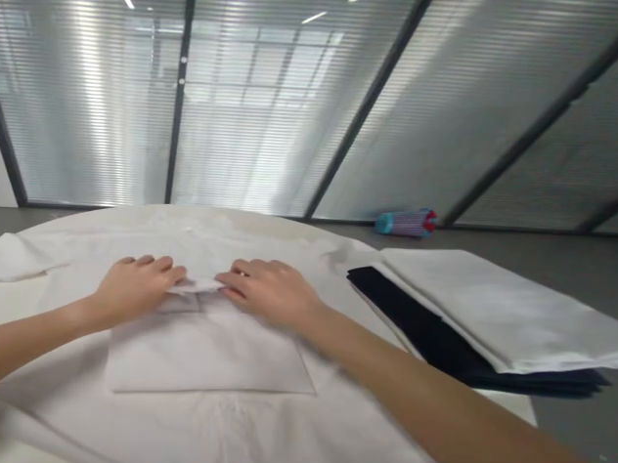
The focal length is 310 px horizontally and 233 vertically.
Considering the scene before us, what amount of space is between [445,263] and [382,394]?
260 mm

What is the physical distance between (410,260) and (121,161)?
4.760 meters

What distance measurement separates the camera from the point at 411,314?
48.3 centimetres

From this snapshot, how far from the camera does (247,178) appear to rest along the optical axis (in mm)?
5644

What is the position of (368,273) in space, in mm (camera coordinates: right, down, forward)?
(81, 87, 555)

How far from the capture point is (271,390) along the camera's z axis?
320 millimetres

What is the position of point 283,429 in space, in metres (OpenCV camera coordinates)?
(-0.016, 0.249, 0.291)

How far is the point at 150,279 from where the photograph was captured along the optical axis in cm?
30.6

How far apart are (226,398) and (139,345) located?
4.60 inches

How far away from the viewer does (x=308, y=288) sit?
1.234 feet

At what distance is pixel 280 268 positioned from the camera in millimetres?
383

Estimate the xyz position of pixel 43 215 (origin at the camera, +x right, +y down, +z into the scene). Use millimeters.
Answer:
(-1832, -222, 1782)

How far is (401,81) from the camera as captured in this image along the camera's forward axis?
2679mm

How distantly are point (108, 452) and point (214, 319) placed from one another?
0.217 meters

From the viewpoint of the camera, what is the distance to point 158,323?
33.4 centimetres

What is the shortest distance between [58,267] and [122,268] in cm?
19.6

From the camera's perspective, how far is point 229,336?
359 mm

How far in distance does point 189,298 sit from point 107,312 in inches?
5.70
